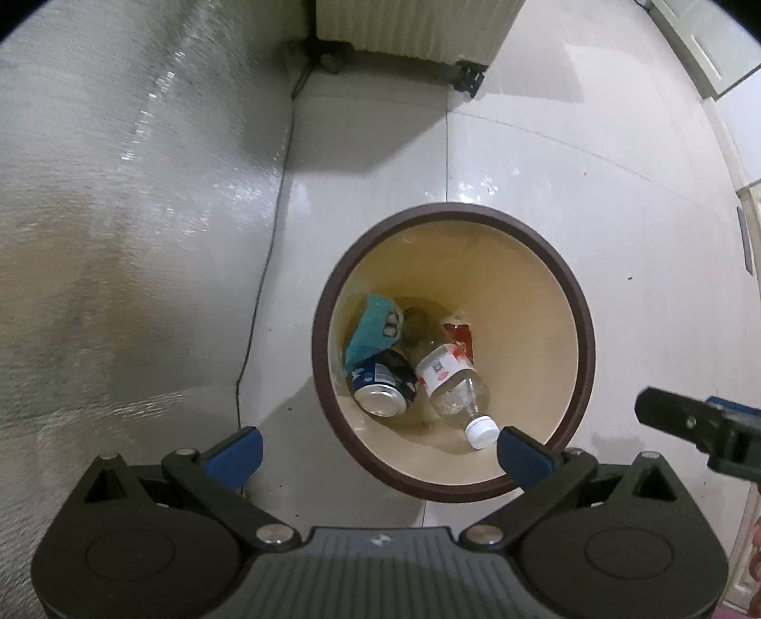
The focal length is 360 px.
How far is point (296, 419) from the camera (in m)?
0.503
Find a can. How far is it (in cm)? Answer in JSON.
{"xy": [384, 385], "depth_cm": 41.7}
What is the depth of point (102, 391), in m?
0.167
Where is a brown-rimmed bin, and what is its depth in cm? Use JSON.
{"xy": [476, 263], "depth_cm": 34.3}
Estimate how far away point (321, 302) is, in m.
0.259
